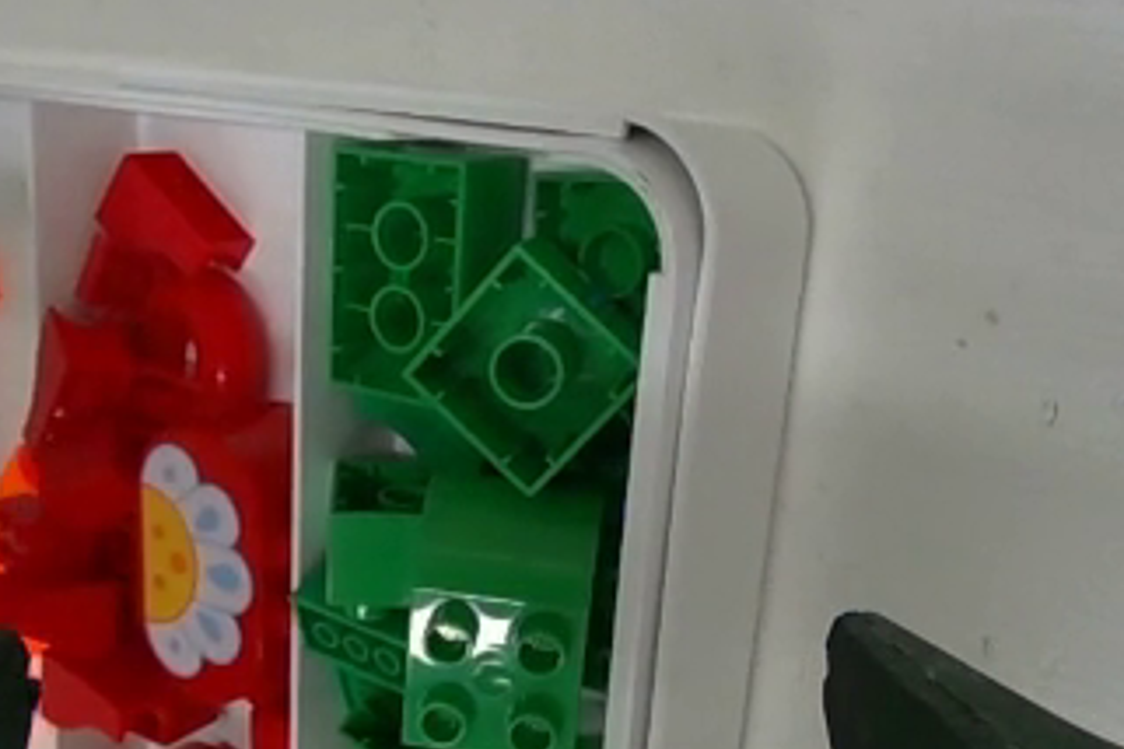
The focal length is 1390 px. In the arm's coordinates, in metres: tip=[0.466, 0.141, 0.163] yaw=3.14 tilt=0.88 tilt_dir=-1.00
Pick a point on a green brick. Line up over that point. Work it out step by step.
Green brick: at (530, 365)
Going straight down, the gripper lands at: (839, 469)
Gap right in the picture: about -0.042 m
Gap up in the picture: about 0.022 m
Picture right, in the arm's axes = (cos(yaw), sin(yaw)) = (cos(3.14), sin(3.14)) = (-1.000, 0.002)
Picture up, in the arm's axes = (-sin(yaw), cos(yaw)) = (-0.002, -1.000)
Move = gap right * picture right + gap up * picture up = -0.042 * (-1.000, 0.002) + 0.022 * (-0.002, -1.000) = (0.042, -0.022) m
New position = tip + move = (0.466, 0.141) + (0.042, -0.022) = (0.508, 0.119) m
Distance to move = sqrt(0.042^2 + (-0.022)^2) = 0.047 m
Already lined up (within 0.02 m)? 0.047 >= 0.02, so no
